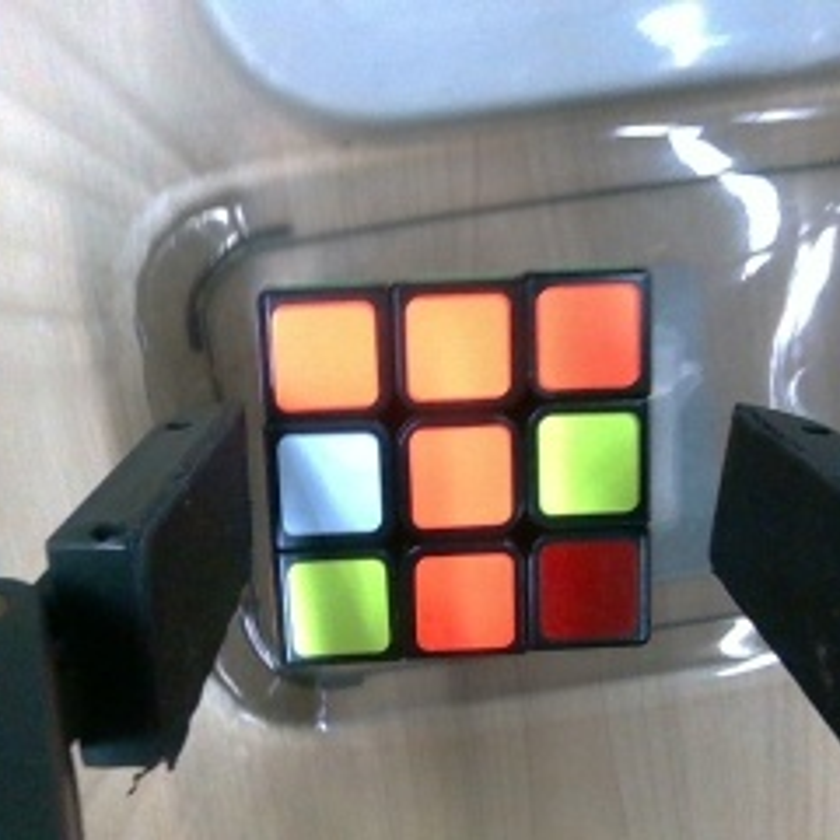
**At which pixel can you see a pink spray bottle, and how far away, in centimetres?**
Can't see any pink spray bottle.

